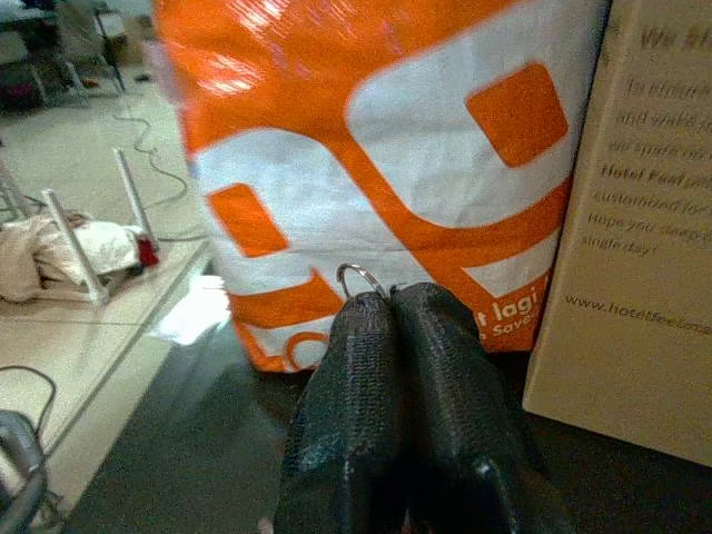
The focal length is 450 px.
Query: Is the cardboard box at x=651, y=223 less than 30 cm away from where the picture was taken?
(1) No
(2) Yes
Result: 2
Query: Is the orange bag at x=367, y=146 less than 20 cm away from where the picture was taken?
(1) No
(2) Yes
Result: 1
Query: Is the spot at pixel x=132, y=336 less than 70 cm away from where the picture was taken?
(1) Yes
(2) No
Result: 2
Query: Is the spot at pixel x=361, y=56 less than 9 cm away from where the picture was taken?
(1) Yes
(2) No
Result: 2
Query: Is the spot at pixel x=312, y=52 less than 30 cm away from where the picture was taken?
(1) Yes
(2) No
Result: 1
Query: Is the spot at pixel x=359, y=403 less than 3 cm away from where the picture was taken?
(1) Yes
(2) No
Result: 2
